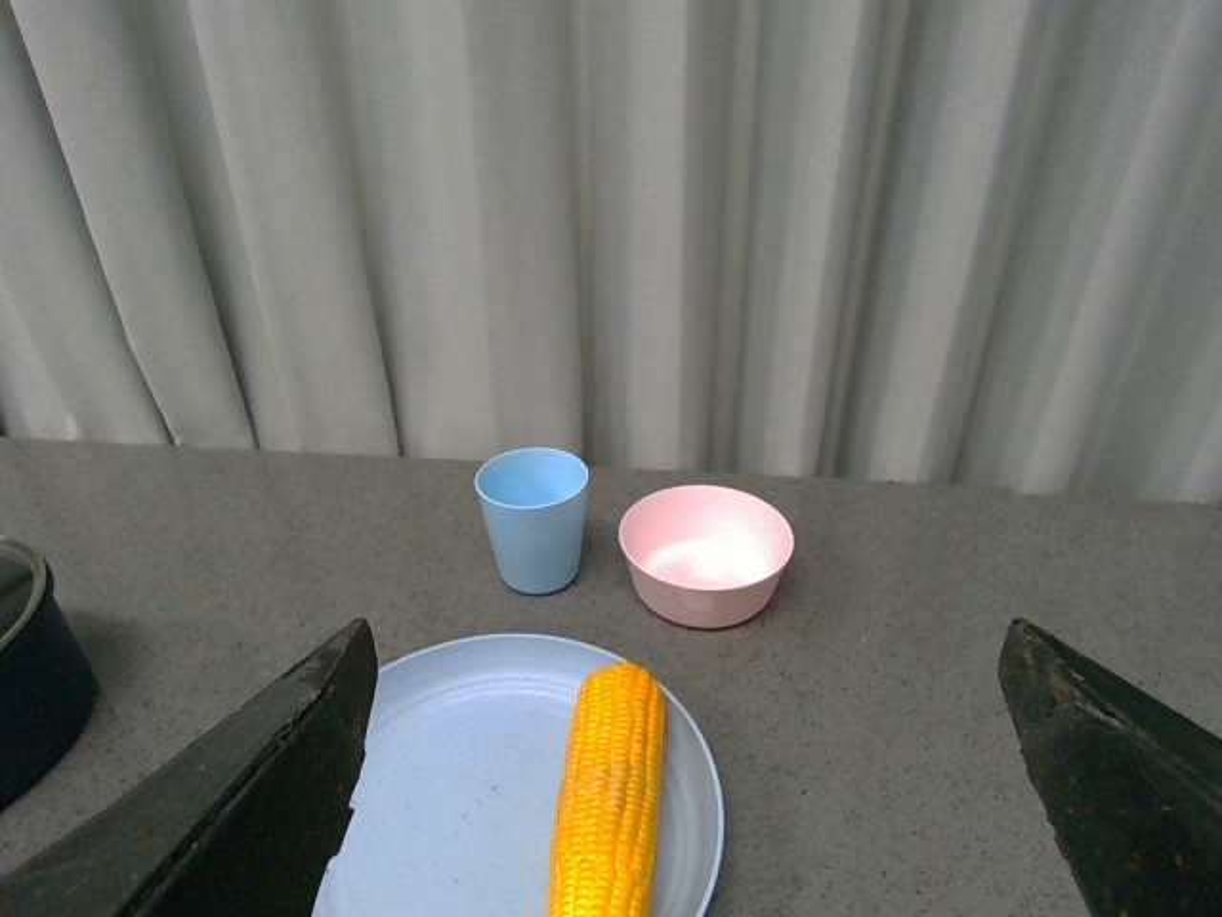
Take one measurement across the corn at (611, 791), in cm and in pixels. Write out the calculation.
Real size ≈ 4.5 cm
Opposite edges: (562, 787), (659, 795)
Apparent size = √((659 − 562)² + (795 − 787)²) = 97 px
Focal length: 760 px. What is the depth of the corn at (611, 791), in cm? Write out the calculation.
Distance = focal length × real size / apparent size = 760 × 4.5 / 97 = 35.3 cm
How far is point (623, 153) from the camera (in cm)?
57.6
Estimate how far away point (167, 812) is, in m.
0.07
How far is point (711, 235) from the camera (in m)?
0.60
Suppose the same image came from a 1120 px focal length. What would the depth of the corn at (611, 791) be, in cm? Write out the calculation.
Distance = focal length × real size / apparent size = 1120 × 4.5 / 97 = 52.0 cm
